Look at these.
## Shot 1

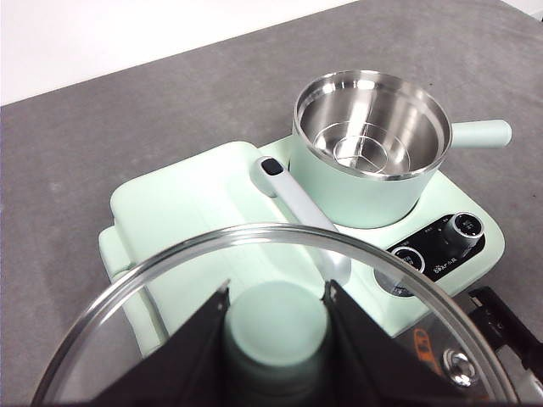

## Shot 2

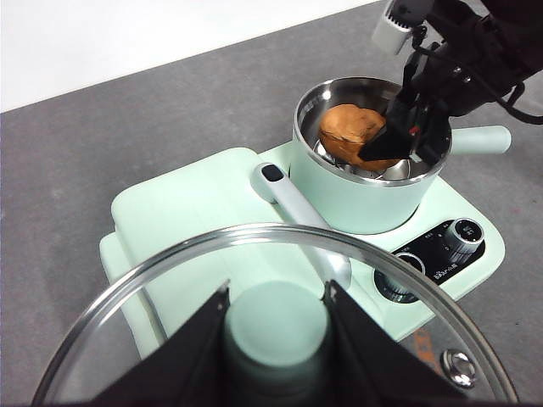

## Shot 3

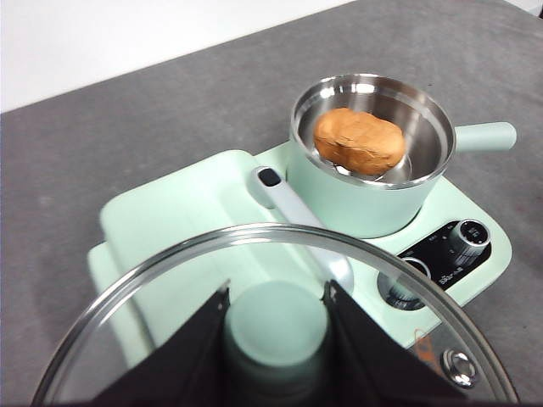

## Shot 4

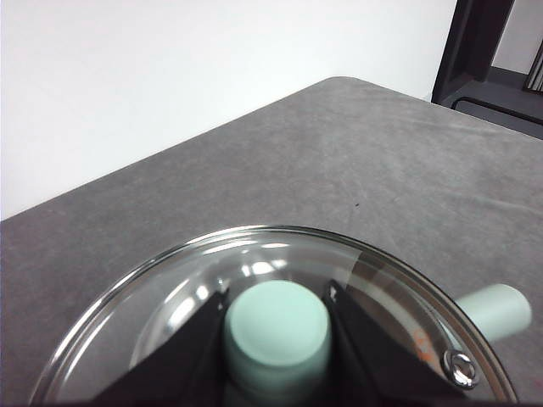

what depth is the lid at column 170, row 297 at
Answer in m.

0.163 m.

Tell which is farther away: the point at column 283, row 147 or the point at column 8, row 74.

The point at column 283, row 147.

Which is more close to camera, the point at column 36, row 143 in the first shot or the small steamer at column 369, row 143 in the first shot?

The small steamer at column 369, row 143 in the first shot.

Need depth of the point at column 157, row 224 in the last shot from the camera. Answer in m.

0.463 m.

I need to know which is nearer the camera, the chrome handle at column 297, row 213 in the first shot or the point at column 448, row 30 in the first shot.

The chrome handle at column 297, row 213 in the first shot.

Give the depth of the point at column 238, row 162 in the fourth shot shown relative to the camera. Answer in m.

0.575 m.

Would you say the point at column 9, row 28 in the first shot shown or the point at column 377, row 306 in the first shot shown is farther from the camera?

The point at column 9, row 28 in the first shot shown.

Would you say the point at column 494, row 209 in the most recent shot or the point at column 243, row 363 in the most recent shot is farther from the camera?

The point at column 494, row 209 in the most recent shot.

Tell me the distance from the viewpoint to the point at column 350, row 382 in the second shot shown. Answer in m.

0.087 m.

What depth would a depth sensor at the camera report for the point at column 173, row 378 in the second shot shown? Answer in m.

0.074 m.

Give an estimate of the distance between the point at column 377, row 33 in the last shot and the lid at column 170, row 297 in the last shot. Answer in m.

0.911 m.

